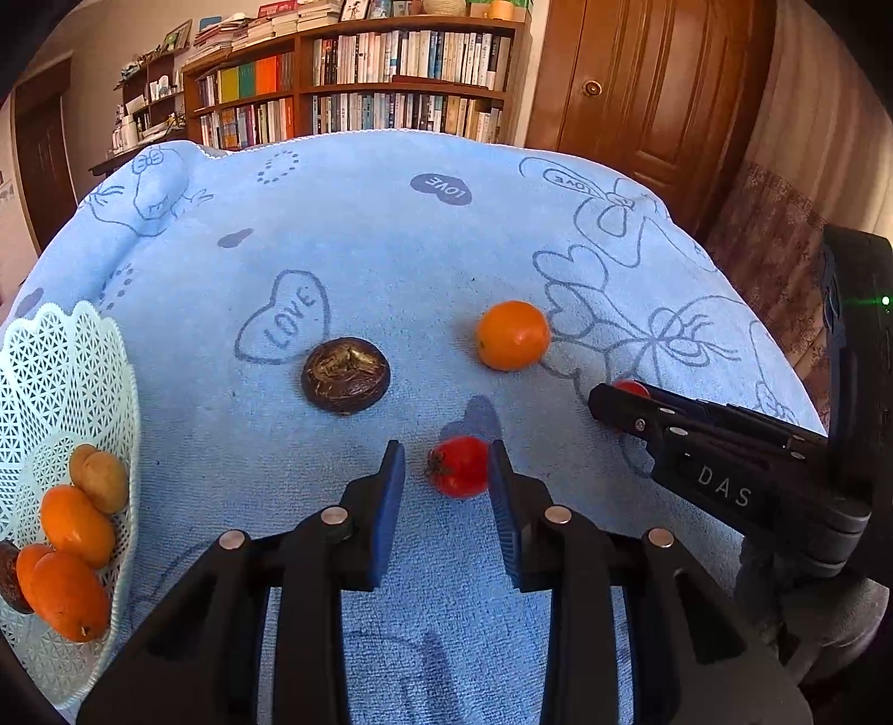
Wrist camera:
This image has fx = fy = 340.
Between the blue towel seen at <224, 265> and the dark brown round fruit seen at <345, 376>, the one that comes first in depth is the dark brown round fruit.
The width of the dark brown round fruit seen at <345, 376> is 4.1 centimeters.
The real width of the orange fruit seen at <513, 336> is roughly 4.0 centimeters.
